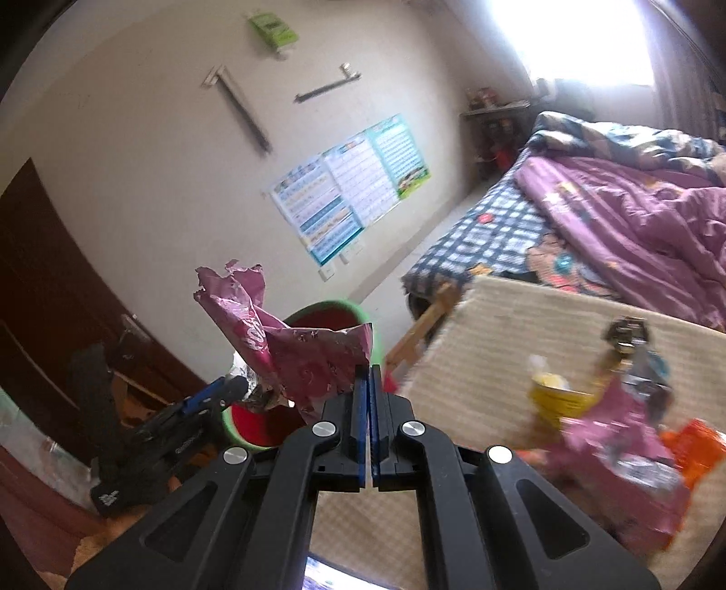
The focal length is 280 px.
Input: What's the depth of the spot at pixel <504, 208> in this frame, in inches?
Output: 42 inches.
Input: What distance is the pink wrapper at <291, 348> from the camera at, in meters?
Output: 0.15 meters.
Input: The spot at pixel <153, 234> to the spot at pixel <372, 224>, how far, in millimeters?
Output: 1353 millimeters.
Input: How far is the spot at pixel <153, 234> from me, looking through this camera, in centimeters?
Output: 105 centimeters.
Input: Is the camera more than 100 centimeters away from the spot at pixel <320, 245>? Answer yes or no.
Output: Yes.
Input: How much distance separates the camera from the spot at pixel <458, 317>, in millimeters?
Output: 354 millimeters.
